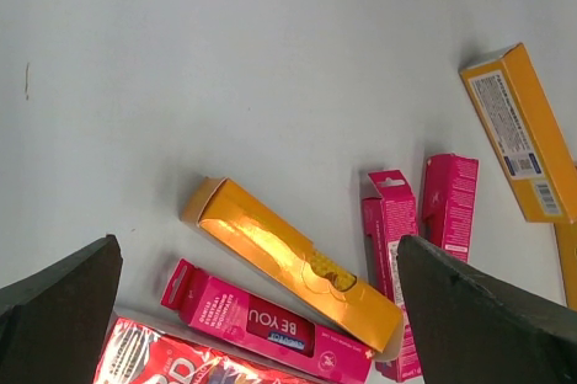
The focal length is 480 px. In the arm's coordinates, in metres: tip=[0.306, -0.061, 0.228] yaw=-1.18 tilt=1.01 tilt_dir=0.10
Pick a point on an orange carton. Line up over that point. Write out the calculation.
Orange carton: pixel (222, 208)
Where the gripper would land: (138, 235)
Offset right in the picture ≈ 0.047 m
Offset up in the picture ≈ 0.017 m
Picture right, in the arm's axes = (cos(yaw), sin(yaw)) = (cos(-1.18), sin(-1.18)) = (0.381, -0.925)
Picture up, in the arm's axes = (-sin(yaw), cos(yaw)) = (0.925, 0.381)
Move = offset right × picture right + offset up × picture up = 0.047 × (0.381, -0.925) + 0.017 × (0.925, 0.381) = (0.034, -0.037) m
New position = tip + move = (0.306, -0.061) + (0.034, -0.037) = (0.340, -0.098) m
Distance to move = √(0.034² + (-0.037)²) = 0.050 m
Lined up before the move (within 0.02 m)? 0.050 ≥ 0.02, so no
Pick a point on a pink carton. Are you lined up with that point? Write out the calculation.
Pink carton: pixel (210, 304)
Where the gripper would land: (138, 235)
Offset right in the picture ≈ 0.045 m
Offset up in the picture ≈ -0.049 m
Picture right, in the arm's axes = (cos(yaw), sin(yaw)) = (cos(-1.18), sin(-1.18)) = (0.381, -0.925)
Picture up, in the arm's axes = (-sin(yaw), cos(yaw)) = (0.925, 0.381)
Move = offset right × picture right + offset up × picture up = 0.045 × (0.381, -0.925) + (-0.049) × (0.925, 0.381) = (-0.028, -0.060) m
New position = tip + move = (0.306, -0.061) + (-0.028, -0.060) = (0.278, -0.121) m
Distance to move = √((-0.028)² + (-0.060)²) = 0.066 m
Lined up (within 0.02 m)? 0.066 ≥ 0.02, so no
